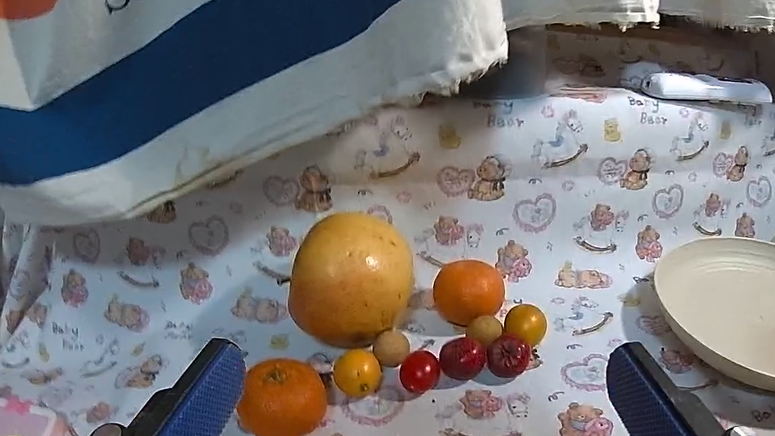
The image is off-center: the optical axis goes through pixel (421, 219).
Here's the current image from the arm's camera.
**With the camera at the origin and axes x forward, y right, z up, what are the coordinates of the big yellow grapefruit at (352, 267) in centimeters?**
(24.3, -4.0, -2.8)

